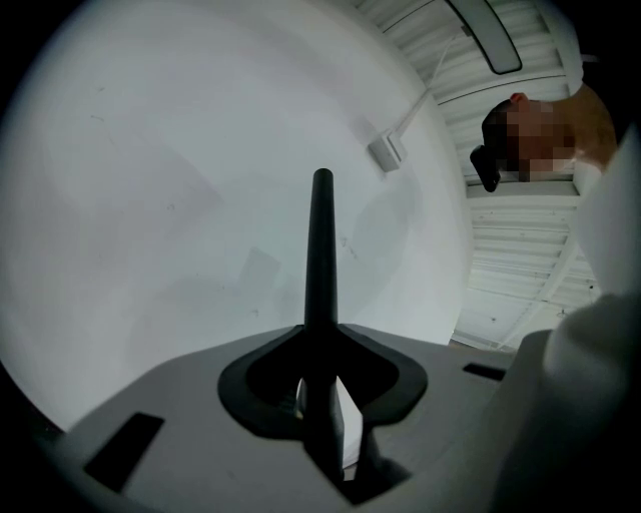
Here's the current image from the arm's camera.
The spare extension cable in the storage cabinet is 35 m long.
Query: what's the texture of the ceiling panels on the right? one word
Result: Ribbed
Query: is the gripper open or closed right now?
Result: Can't tell from this view
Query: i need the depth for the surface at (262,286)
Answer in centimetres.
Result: 21.6 centimetres.
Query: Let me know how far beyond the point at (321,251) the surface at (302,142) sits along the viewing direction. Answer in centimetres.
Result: 12.3 centimetres.
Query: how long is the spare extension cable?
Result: The spare extension cable is 35 m long.
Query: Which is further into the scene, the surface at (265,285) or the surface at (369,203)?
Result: The surface at (369,203).
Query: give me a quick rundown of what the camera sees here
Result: A black upright post with a wide dark base sits in the middle, over a grey surface with dark rectangular marks. Behind it is a big plain white wall with a small pale box and a cable on it. On the right there's a person with a blurred face, below a ribbed white ceiling with a light fixture.
